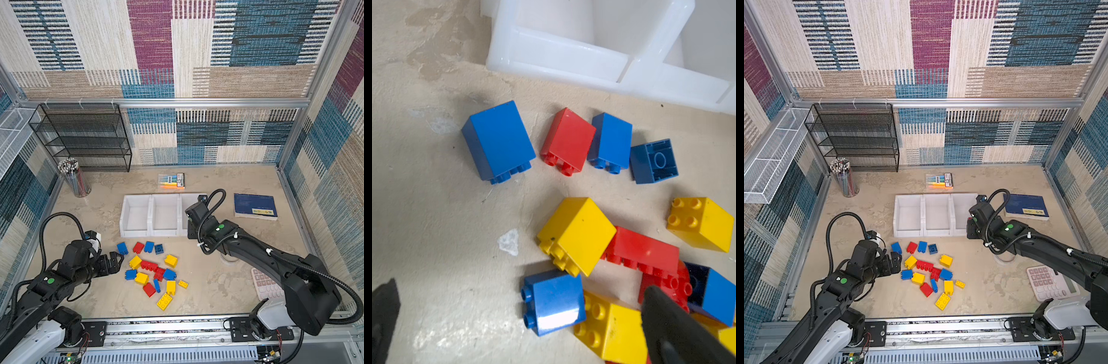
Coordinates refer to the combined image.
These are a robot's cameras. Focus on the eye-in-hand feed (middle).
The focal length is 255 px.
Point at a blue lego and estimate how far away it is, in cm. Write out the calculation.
Location: (553, 302)
Edge pixels: (526, 306), (584, 297)
Size in the image = √((584 − 526)² + (306 − 297)²) = 59 px
Physical size ≈ 4.2 cm
Depth = focal length × physical size / size in the image = 255 × 4.2 / 59 = 18.2 cm
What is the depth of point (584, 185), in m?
0.216
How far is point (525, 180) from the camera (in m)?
0.196
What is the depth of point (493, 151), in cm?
15.7
